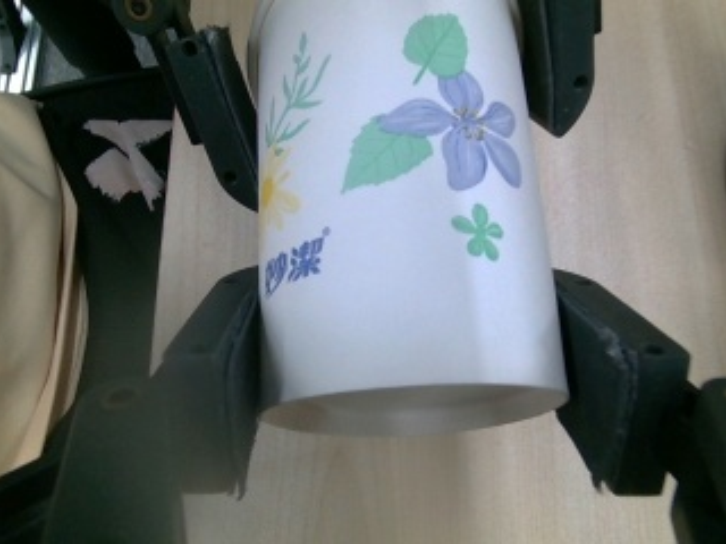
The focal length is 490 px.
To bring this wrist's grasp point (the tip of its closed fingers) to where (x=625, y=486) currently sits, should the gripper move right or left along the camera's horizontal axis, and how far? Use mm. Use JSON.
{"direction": "right", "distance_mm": 29}

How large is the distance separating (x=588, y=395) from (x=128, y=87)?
0.42 meters

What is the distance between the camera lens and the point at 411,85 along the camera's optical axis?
0.07m

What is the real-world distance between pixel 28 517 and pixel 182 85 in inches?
3.11

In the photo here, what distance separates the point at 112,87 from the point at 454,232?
0.42 m

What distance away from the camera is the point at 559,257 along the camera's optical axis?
0.17 m

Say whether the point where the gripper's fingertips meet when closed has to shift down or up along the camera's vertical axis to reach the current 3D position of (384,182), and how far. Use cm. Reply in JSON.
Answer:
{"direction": "up", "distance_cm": 1.8}

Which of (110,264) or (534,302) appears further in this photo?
(110,264)

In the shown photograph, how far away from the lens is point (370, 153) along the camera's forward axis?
0.221ft

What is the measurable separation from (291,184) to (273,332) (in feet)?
0.07

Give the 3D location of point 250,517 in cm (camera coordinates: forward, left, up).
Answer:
(16.3, 3.7, -8.2)

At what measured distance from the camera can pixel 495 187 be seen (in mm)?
68

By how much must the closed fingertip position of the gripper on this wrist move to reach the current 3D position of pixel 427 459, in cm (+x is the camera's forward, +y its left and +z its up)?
(4.7, -1.3, -5.4)

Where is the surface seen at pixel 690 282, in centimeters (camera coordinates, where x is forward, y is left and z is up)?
(15.9, -10.6, -0.3)

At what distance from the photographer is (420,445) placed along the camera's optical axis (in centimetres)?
16.0

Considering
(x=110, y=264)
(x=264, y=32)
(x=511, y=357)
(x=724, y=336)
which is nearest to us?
(x=511, y=357)

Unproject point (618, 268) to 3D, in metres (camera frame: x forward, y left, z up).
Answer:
(0.163, -0.084, 0.001)

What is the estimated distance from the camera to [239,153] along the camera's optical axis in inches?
4.19

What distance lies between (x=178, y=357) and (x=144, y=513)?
2.0cm

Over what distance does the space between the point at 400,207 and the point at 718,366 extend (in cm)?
14.2

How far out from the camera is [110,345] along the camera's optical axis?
0.859 ft

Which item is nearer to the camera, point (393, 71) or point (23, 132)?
point (393, 71)

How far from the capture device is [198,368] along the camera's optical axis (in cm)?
6.0

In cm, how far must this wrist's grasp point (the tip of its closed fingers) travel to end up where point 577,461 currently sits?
8.8

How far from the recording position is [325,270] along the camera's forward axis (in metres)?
0.07

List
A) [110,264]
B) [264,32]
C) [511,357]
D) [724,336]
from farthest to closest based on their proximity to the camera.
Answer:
[110,264] → [724,336] → [264,32] → [511,357]

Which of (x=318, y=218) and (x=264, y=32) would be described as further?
(x=264, y=32)
